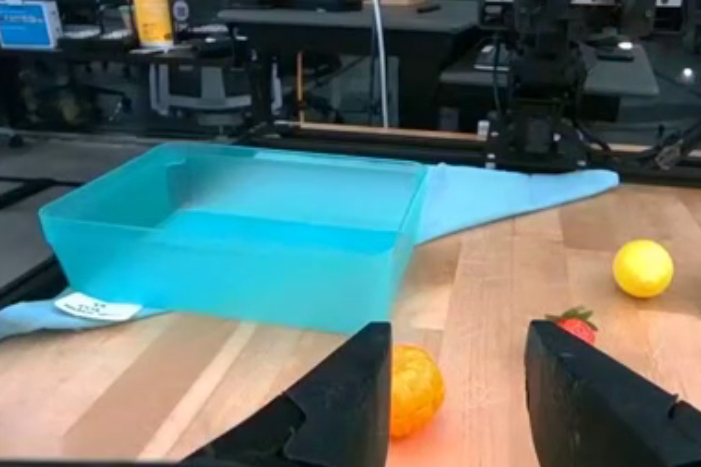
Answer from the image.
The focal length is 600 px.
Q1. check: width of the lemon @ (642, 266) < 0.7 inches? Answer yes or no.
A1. no

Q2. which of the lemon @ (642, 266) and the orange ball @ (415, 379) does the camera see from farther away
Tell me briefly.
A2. It would be the lemon.

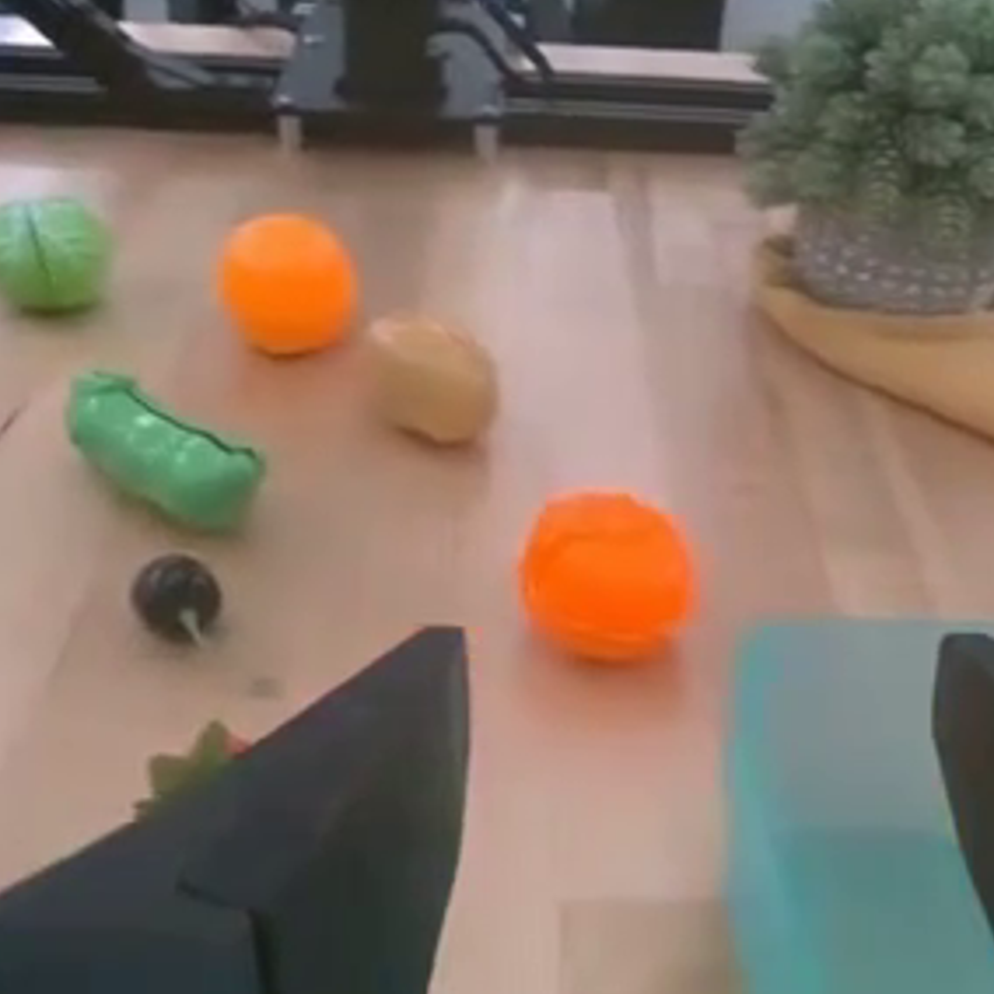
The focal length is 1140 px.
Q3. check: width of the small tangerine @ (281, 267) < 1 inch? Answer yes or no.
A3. no

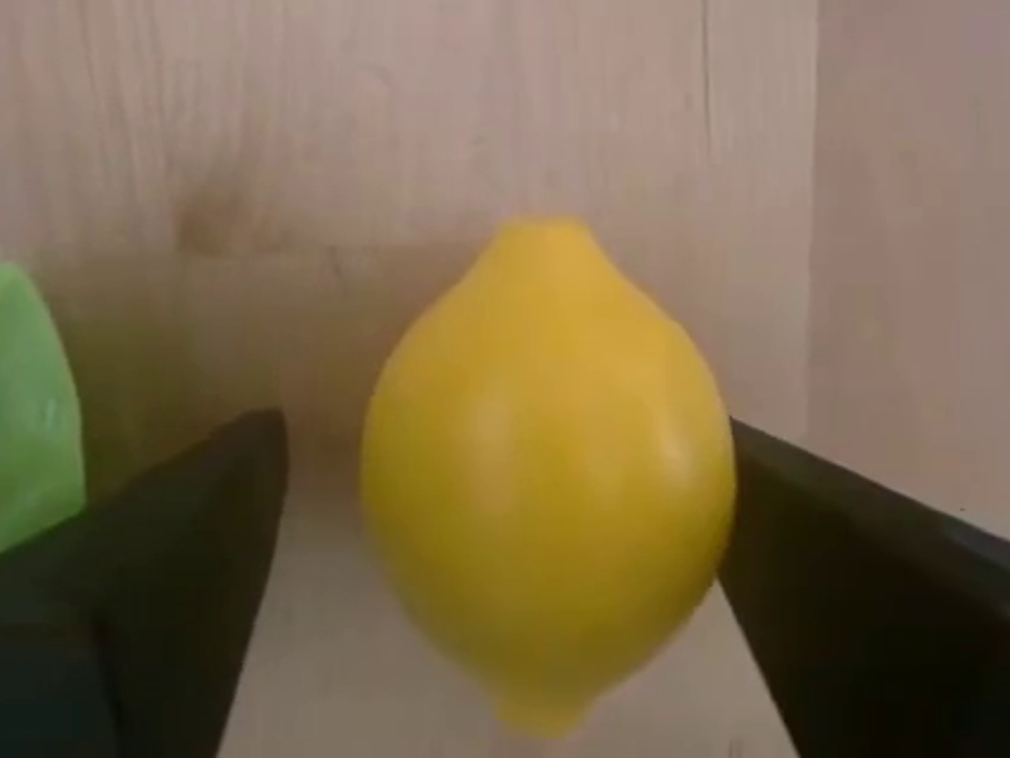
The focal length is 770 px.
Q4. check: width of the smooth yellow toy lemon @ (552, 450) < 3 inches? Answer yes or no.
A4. yes

